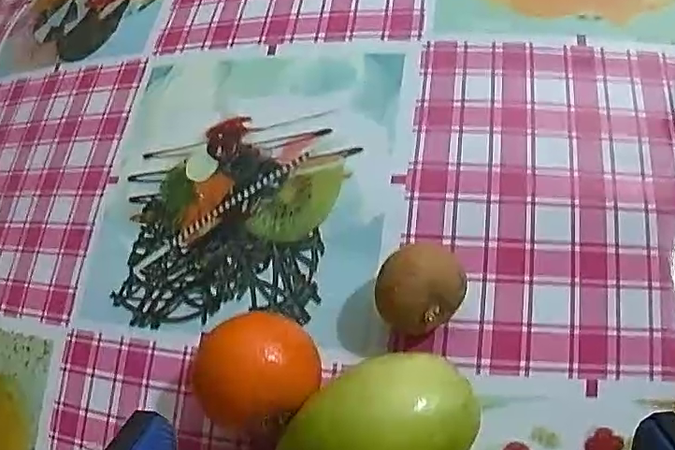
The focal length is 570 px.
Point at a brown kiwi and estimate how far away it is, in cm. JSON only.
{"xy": [421, 283], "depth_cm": 15.4}
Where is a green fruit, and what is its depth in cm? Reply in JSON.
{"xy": [380, 434], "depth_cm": 13.1}
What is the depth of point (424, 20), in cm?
21.6
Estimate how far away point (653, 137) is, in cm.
18.5
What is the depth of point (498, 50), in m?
0.206
